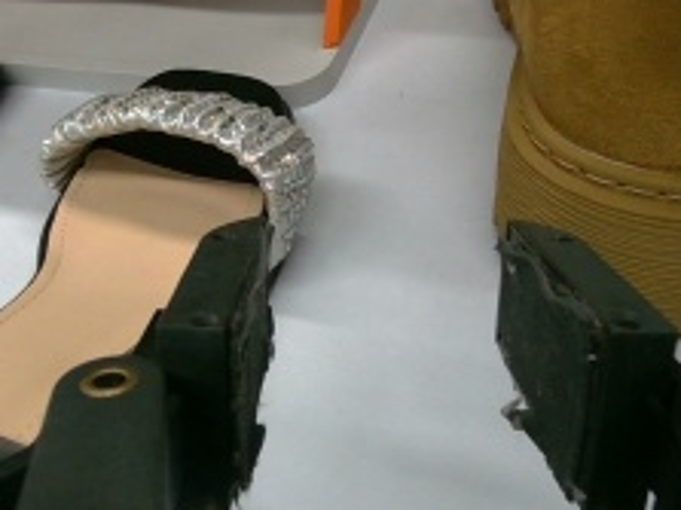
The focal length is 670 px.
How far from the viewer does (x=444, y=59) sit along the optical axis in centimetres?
28.8

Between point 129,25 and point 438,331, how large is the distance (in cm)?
22.7

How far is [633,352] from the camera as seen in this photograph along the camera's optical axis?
0.071m

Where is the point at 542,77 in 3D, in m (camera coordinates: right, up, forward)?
(0.053, 0.047, 0.173)

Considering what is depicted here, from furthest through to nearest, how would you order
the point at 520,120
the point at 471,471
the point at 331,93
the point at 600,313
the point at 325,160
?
the point at 331,93 → the point at 325,160 → the point at 520,120 → the point at 471,471 → the point at 600,313

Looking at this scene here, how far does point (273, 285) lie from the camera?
211mm

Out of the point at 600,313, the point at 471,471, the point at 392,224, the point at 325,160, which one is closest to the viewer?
the point at 600,313

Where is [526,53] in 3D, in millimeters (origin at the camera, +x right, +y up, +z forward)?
(51, 55, 180)

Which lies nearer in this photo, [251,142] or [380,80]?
[251,142]

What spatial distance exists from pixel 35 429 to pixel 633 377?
0.098 meters

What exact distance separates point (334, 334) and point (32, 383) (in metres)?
0.084

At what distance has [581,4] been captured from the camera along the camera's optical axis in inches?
5.99

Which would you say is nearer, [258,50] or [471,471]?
[471,471]

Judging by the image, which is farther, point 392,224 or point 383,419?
point 392,224

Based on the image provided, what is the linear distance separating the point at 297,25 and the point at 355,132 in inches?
3.07

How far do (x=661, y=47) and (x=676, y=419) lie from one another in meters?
0.103

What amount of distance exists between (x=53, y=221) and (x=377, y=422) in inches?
4.99

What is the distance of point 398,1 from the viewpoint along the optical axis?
32.6cm

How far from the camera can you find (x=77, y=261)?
0.202 metres

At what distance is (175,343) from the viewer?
0.073 meters

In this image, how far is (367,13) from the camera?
31.4 centimetres

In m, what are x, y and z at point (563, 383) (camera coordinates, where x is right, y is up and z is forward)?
(0.026, -0.015, 0.080)

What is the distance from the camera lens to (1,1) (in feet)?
1.157
